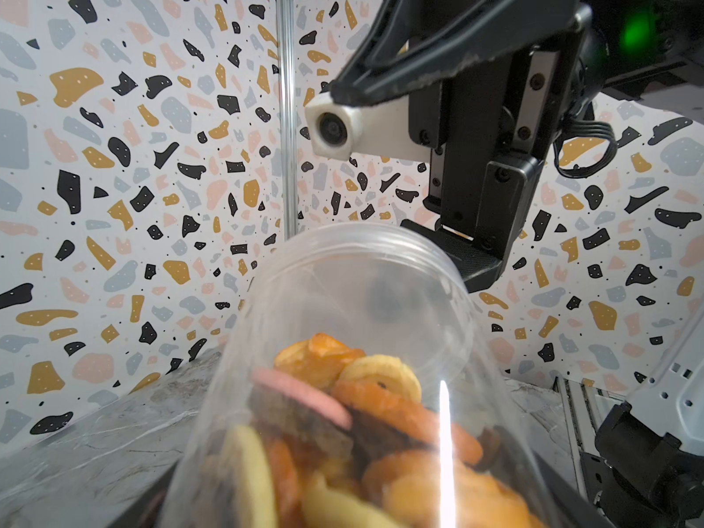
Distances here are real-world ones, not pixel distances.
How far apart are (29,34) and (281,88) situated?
460 millimetres

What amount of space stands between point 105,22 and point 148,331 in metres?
0.484

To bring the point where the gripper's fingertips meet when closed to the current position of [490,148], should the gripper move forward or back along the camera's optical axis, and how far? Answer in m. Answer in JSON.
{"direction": "forward", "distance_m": 0.055}

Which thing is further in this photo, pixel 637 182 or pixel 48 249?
pixel 637 182

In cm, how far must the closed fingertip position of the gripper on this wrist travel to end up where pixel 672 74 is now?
25.4

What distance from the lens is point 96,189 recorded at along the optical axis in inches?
19.45

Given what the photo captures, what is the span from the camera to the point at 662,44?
0.511ft

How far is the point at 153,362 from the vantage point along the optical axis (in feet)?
1.995

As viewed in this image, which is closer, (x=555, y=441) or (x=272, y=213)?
(x=555, y=441)

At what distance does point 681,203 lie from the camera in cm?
48.8

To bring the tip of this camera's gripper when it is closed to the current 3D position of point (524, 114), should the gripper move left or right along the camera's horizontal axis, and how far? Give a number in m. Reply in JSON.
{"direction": "right", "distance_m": 0.077}

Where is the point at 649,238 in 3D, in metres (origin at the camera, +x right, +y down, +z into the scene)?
(0.538, -0.043, 0.516)

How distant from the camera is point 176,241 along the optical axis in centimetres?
61.6

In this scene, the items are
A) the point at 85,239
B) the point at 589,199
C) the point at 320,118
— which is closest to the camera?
the point at 320,118

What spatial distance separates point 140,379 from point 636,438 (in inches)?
30.97

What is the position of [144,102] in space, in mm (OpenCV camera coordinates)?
(-358, -261, 536)

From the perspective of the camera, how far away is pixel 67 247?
47.4cm

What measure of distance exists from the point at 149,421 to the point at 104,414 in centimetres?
8.2

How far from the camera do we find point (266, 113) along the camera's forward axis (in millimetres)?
759

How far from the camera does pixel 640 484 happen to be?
303 mm

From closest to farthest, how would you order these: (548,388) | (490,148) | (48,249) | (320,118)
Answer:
1. (490,148)
2. (320,118)
3. (48,249)
4. (548,388)

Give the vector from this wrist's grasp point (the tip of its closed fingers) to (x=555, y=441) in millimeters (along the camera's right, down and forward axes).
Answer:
(335, 223, 377)

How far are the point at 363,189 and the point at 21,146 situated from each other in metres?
0.593

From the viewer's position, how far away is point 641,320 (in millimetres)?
541

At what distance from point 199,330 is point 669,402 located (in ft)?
2.593

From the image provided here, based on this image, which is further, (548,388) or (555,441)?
(548,388)

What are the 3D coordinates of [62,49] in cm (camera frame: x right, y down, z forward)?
(-40.6, -28.2, 44.2)
